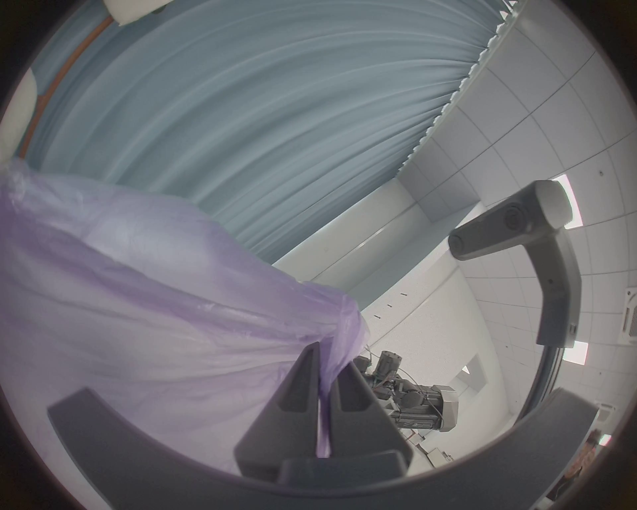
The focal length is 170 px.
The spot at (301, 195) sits 1.28 m from the camera.
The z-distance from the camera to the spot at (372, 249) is 2.62 m.
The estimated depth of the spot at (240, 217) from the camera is 1.02 m.
